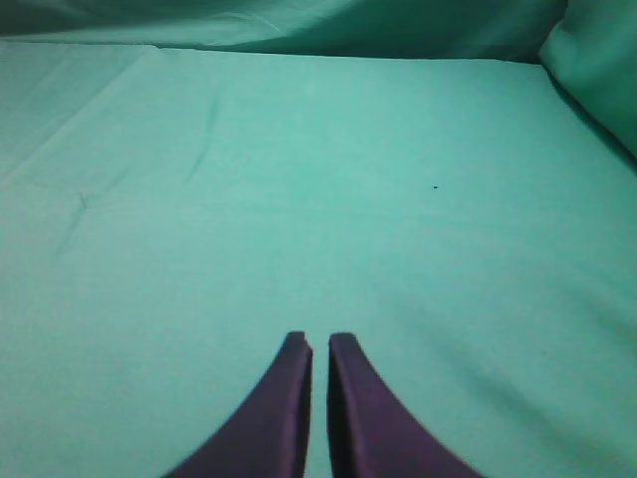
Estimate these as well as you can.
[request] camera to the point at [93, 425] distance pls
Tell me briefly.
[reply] About 23.9 centimetres.
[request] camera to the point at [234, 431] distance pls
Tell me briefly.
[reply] About 7.3 centimetres.
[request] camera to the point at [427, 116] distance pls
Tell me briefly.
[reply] About 52.3 centimetres.
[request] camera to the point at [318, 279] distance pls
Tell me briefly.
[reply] About 32.2 centimetres.
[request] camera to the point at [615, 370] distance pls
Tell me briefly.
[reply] About 26.5 centimetres.
